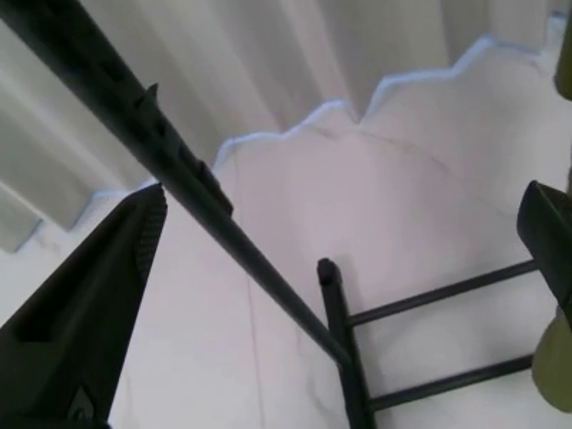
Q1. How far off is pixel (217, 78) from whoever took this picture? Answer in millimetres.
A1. Close to 1057 mm.

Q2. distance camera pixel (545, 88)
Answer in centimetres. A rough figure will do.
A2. 93 cm from the camera.

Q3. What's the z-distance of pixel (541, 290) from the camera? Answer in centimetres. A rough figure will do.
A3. Somewhere near 73 cm.

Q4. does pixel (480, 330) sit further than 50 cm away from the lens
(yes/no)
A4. Yes

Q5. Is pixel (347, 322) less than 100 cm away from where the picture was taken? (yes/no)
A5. Yes

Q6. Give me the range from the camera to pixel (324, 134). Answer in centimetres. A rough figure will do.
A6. The camera is 111 cm from pixel (324, 134).

